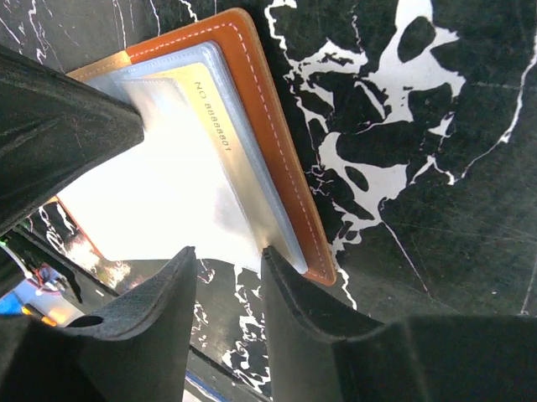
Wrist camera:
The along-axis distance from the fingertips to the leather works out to 2 cm.
